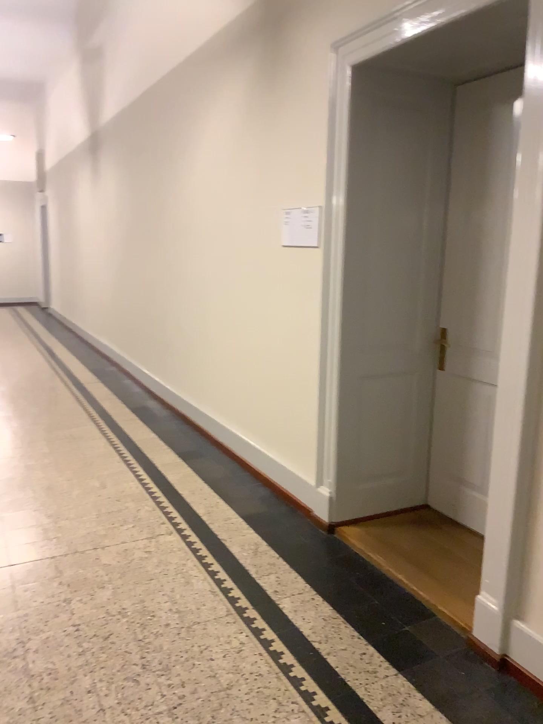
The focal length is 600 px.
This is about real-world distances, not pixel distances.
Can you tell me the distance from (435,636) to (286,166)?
2.50 meters

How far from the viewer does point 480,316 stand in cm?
297

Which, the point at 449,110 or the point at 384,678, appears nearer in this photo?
the point at 384,678

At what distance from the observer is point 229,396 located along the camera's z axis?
4.32m

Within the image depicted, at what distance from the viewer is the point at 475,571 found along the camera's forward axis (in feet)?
9.20

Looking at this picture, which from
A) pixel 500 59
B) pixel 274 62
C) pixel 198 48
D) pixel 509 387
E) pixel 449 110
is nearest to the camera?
pixel 509 387

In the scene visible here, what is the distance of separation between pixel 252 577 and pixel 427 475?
1.23 metres

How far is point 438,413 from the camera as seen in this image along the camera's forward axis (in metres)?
3.34

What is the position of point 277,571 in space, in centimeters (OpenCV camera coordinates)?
(3, 103, 284)

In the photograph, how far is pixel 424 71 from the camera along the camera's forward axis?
2912 millimetres

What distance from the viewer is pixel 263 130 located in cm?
372

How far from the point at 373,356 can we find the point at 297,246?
2.46ft

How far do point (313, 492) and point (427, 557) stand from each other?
26.8 inches

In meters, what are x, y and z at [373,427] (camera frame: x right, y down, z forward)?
(0.57, 0.40, 3.31)

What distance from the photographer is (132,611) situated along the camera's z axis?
251 cm

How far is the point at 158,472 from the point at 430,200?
2.43m

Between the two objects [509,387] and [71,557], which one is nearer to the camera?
[509,387]

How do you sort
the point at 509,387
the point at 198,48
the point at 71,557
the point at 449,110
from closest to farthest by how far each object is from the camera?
the point at 509,387 < the point at 71,557 < the point at 449,110 < the point at 198,48

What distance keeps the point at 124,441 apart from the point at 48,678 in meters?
2.61

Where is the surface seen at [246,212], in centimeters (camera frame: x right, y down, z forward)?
(-16, -94, 397)

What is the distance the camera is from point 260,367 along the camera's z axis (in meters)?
3.86

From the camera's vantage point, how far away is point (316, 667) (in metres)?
2.19

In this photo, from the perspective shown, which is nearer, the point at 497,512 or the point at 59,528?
the point at 497,512
